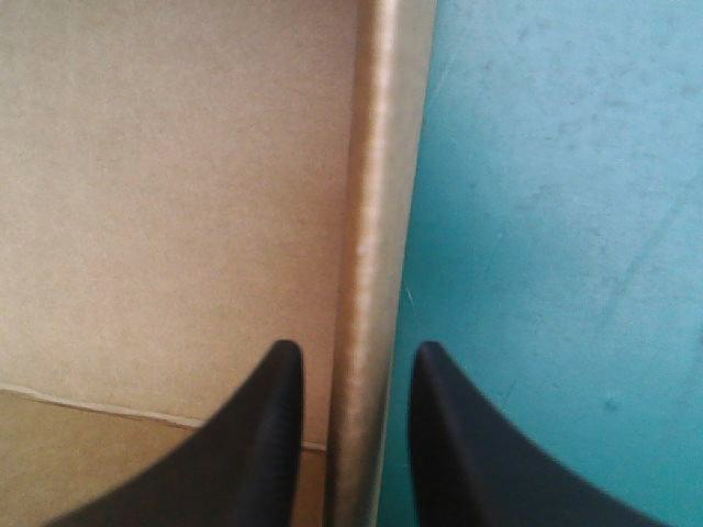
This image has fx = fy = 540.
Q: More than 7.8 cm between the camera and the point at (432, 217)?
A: Yes.
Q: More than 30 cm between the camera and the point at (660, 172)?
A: No.
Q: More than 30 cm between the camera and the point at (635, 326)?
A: No.
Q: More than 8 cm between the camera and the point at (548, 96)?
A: Yes.
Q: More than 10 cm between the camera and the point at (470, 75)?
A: Yes.
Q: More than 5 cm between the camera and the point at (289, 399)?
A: Yes.
